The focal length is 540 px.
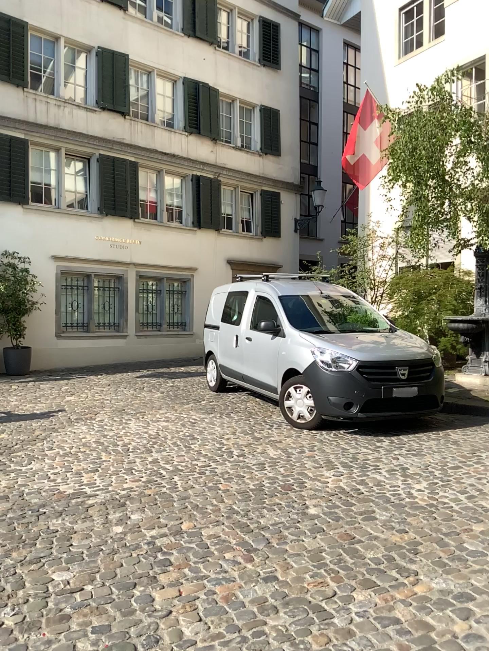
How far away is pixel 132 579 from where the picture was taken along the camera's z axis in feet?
9.12

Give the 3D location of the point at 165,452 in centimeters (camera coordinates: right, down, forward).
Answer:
(-73, 119, 498)

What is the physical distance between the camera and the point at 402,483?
13.3ft

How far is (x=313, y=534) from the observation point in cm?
323

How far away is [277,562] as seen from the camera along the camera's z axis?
291 cm

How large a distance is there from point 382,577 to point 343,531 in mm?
535

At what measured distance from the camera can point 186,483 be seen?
4.18 metres

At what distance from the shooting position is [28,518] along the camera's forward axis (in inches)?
141

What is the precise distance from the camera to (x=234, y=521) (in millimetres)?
3453

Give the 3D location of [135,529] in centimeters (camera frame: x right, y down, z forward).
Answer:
(-69, 129, 339)

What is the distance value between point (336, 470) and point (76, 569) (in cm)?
223

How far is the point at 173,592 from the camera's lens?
8.71ft

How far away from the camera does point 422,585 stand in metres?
2.64

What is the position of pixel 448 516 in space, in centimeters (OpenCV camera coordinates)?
(128, 122, 341)
